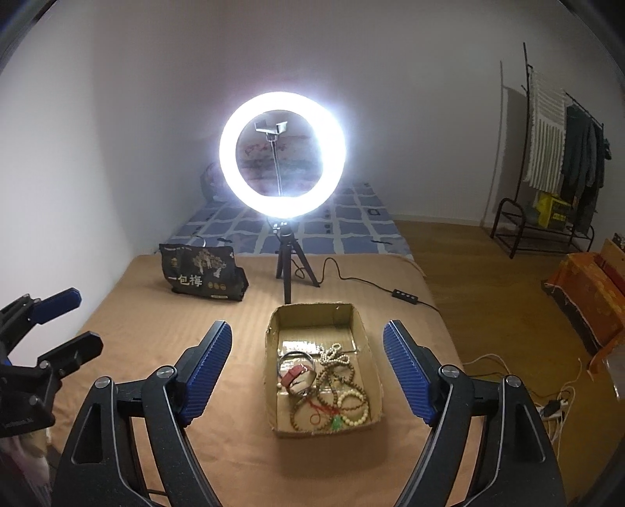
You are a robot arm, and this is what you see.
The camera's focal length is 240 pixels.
| pixel (365, 89) depth beyond the cardboard box at (324, 367) | 874 millimetres |
| more distant of pixel (453, 162) / pixel (126, 279) | pixel (453, 162) |
| est. distance pixel (453, 162) to the cardboard box at (324, 367) | 1820 millimetres |
| line length pixel (313, 71) to pixel (162, 217) | 1297 millimetres |
| depth to pixel (313, 71) | 1238 millimetres |
